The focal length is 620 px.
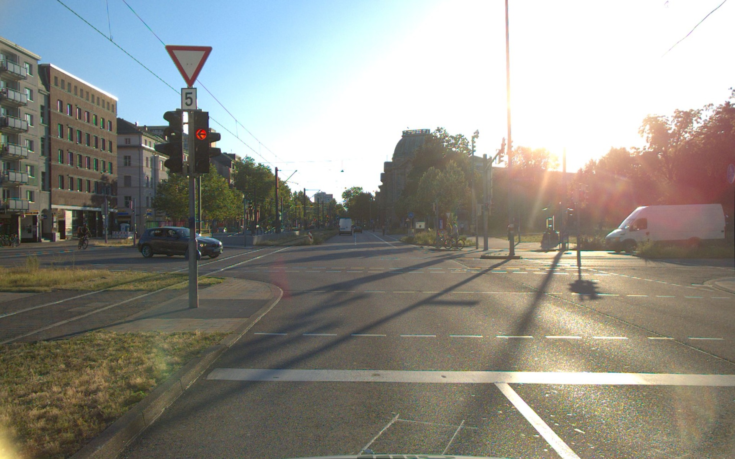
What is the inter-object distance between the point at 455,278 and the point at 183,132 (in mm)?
9924

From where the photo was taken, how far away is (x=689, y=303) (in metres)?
13.2

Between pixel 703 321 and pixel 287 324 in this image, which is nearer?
pixel 287 324

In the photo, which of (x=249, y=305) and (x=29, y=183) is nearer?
(x=249, y=305)

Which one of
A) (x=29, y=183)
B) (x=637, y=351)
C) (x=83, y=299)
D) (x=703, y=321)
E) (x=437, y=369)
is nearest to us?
(x=437, y=369)

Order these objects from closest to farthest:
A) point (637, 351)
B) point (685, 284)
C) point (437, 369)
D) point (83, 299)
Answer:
point (437, 369) → point (637, 351) → point (83, 299) → point (685, 284)

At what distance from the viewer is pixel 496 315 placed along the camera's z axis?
1089cm

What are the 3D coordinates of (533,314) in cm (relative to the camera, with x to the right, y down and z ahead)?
(289, 152, 1113)

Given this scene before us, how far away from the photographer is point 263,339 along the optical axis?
837 centimetres

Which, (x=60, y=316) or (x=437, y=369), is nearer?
(x=437, y=369)

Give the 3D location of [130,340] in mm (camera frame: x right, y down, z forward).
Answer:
(-3110, 1408, 7907)

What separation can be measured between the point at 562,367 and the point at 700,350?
7.06 ft

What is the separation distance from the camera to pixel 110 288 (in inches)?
614

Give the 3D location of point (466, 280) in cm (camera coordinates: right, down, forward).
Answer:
(268, 150, 1779)

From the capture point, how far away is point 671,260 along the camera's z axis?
89.2ft

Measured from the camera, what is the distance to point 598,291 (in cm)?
1540

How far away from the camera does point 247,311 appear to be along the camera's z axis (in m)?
11.1

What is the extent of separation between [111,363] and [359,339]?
320 centimetres

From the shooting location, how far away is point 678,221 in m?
37.5

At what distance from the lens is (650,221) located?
123ft

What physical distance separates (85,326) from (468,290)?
8.68 meters

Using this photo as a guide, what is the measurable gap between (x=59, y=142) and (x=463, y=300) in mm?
77959

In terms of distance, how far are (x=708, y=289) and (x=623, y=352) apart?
34.6ft
